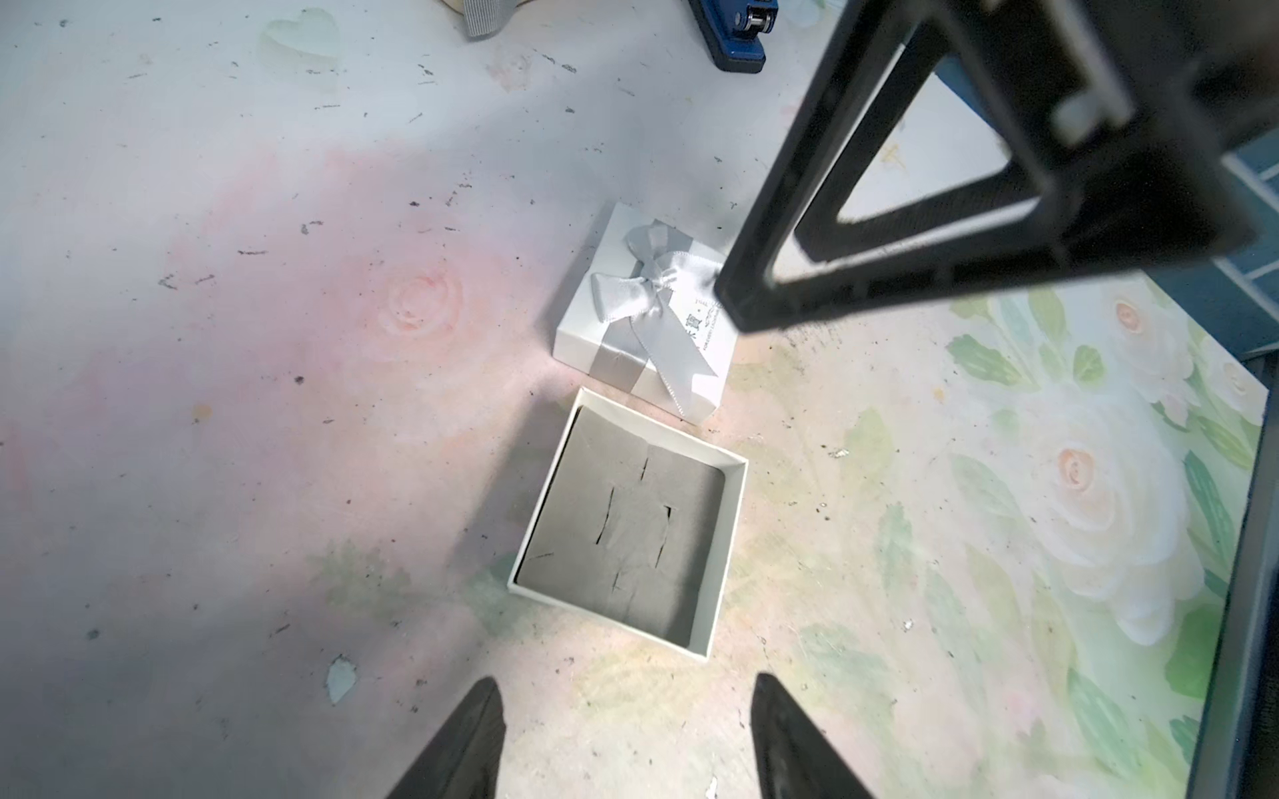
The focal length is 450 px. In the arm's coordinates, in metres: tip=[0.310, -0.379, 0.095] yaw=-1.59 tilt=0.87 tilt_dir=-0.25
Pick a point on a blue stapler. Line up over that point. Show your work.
Blue stapler: at (730, 48)
Spot straight below the gripper: (572, 653)
Error right in the image ≈ 0.086 m
Error up in the image ≈ 0.328 m
Image right, in the arm's axes = (cos(yaw), sin(yaw)) = (cos(-1.59), sin(-1.59)) = (-0.019, -1.000)
Image up, in the arm's axes = (-sin(yaw), cos(yaw)) = (1.000, -0.019)
Move = error right · image right + error up · image up = 0.086 · (-0.019, -1.000) + 0.328 · (1.000, -0.019) = (0.326, -0.092) m
Goal = tip + move = (0.310, -0.379) + (0.326, -0.092) = (0.636, -0.471) m
Length of the move = √(0.326² + (-0.092)²) = 0.339 m
Lined up before the move (within 0.02 m)? 0.339 ≥ 0.02, so no
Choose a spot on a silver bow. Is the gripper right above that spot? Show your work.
Silver bow: at (628, 297)
Spot straight below the gripper: (572, 653)
Error right in the image ≈ 0.015 m
Error up in the image ≈ 0.129 m
Image right, in the arm's axes = (cos(yaw), sin(yaw)) = (cos(-1.59), sin(-1.59)) = (-0.019, -1.000)
Image up, in the arm's axes = (-sin(yaw), cos(yaw)) = (1.000, -0.019)
Move = error right · image right + error up · image up = 0.015 · (-0.019, -1.000) + 0.129 · (1.000, -0.019) = (0.129, -0.017) m
Goal = tip + move = (0.310, -0.379) + (0.129, -0.017) = (0.439, -0.396) m
Length of the move = √(0.129² + (-0.017)²) = 0.130 m
Lined up (within 0.02 m)? 0.130 ≥ 0.02, so no
